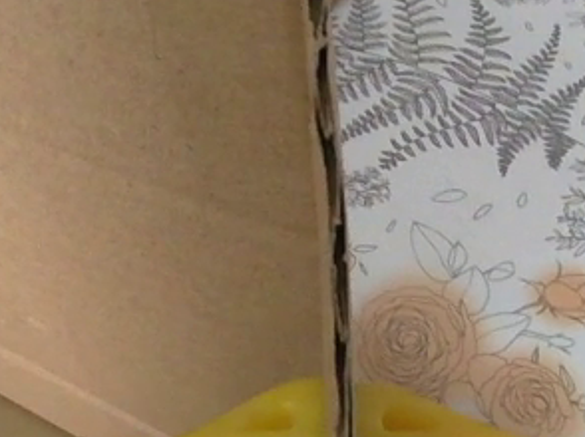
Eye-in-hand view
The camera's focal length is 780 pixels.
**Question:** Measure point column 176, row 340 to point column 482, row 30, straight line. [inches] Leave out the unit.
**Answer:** 9.1

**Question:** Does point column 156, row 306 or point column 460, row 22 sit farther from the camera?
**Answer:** point column 460, row 22

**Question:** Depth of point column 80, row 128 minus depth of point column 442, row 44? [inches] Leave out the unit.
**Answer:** -8.6

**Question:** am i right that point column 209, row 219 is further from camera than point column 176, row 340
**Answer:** nope

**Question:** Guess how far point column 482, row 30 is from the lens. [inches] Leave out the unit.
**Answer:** 12.7

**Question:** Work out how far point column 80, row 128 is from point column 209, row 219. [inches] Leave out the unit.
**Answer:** 0.8

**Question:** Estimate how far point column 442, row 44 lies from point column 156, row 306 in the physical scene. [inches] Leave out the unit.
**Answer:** 8.8

